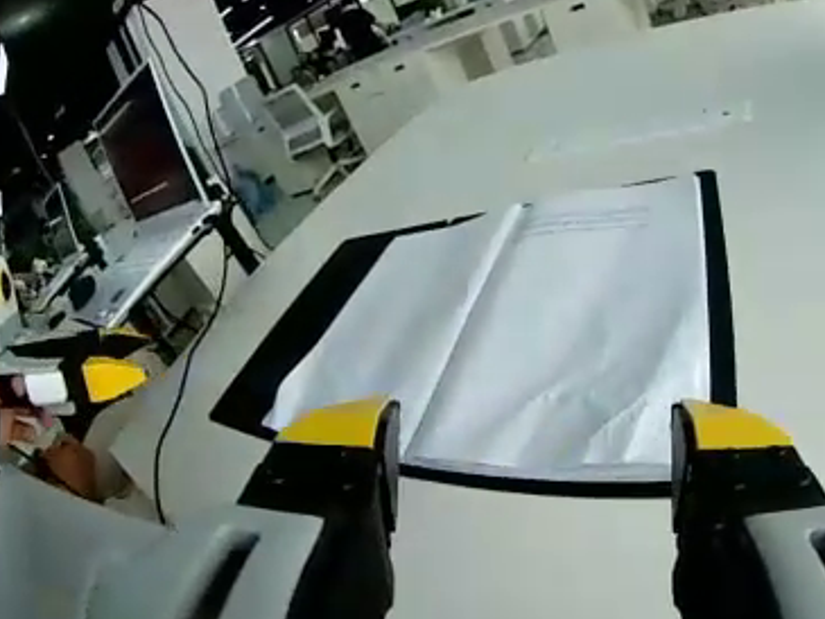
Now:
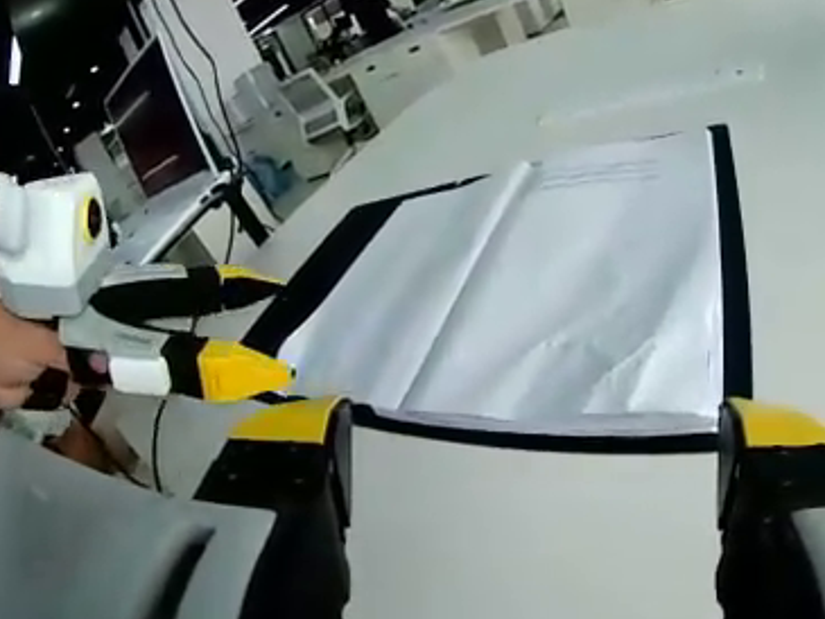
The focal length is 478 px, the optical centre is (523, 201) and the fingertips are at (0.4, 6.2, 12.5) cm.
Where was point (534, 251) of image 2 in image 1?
[528, 300]
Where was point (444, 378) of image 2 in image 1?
[445, 426]
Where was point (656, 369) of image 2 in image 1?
[649, 423]
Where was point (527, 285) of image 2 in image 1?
[523, 336]
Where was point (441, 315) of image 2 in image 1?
[440, 363]
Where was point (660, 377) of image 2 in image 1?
[654, 431]
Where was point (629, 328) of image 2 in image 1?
[623, 383]
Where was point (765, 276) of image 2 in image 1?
[749, 328]
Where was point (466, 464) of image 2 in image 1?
[472, 506]
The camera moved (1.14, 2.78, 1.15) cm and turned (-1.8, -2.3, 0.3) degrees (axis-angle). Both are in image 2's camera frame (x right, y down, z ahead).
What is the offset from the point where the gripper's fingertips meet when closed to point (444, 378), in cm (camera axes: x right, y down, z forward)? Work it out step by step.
Match in image 1: (445, 426)
Lens distortion: too large to triangulate
Estimated depth ≈ 27.8 cm
Right of the camera ≈ -4.9 cm
Down from the camera ≈ 10.9 cm
From the fingertips = (right, down, depth) - fingertips = (-4.9, 10.9, 27.8) - (0.4, 6.2, 12.5) = (-5.3, 4.7, 15.3) cm
Would the fingertips close on that exact spot? no
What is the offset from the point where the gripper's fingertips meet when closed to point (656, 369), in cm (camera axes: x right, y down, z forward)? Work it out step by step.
Match in image 1: (649, 423)
Lens distortion: too large to triangulate
Estimated depth ≈ 21.8 cm
Right of the camera ≈ 6.5 cm
Down from the camera ≈ 8.2 cm
From the fingertips = (right, down, depth) - fingertips = (6.5, 8.2, 21.8) - (0.4, 6.2, 12.5) = (6.1, 2.0, 9.3) cm
Would the fingertips close on that exact spot? no
